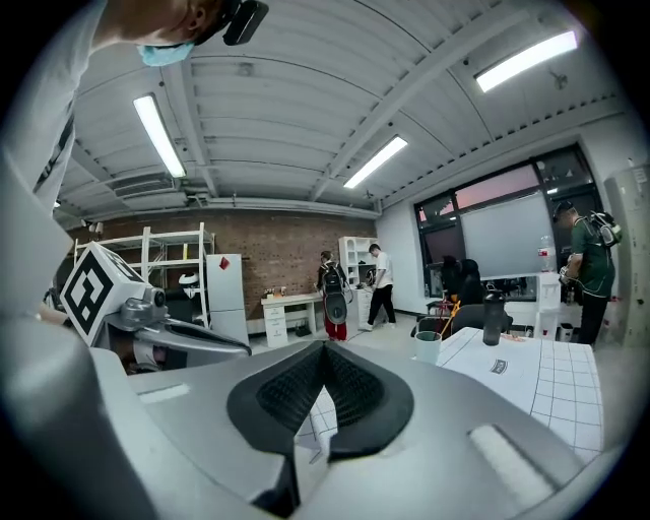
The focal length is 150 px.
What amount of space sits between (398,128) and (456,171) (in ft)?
4.572

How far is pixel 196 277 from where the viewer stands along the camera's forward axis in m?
1.696

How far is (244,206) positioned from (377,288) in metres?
2.808

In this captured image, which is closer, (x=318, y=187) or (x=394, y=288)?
(x=318, y=187)

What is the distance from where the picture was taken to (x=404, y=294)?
321.1 cm

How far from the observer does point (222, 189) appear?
2411mm

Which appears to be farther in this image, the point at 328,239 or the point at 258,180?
the point at 328,239

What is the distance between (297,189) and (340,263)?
182.6 centimetres

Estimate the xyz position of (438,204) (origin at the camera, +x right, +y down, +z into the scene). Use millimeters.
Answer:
(2322, -1193, 2622)

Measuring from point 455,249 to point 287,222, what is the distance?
3.341 metres

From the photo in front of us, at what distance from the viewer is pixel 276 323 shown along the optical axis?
2.262 metres

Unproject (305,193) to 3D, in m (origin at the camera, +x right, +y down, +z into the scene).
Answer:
(-0.424, -1.466, 3.067)

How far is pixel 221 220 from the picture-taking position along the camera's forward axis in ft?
8.165

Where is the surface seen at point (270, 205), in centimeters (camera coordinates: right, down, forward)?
(-99.6, -104.1, 261.6)

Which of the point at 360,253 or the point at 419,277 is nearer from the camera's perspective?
the point at 419,277

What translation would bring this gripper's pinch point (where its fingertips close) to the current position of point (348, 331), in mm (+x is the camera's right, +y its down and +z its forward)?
(454, 1252, 2628)

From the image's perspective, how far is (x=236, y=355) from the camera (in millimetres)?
116

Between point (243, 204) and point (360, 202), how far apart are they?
8.693 ft

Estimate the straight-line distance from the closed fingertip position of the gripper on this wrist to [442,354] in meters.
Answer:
0.610

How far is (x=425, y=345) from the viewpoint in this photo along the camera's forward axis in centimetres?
35.6

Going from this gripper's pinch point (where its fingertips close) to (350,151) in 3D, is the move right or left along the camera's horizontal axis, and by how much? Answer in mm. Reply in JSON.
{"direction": "right", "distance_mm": 344}

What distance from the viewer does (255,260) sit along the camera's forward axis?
8.846 ft

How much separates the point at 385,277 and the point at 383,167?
1.921 meters

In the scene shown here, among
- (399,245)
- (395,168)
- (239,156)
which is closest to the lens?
(239,156)

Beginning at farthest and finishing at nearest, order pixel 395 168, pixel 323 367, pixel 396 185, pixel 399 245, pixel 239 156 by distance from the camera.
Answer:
1. pixel 399 245
2. pixel 396 185
3. pixel 395 168
4. pixel 239 156
5. pixel 323 367

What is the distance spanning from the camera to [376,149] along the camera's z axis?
1.881m

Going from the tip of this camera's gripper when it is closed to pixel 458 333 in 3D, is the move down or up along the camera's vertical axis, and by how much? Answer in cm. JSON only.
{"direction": "down", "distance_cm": 27.7}
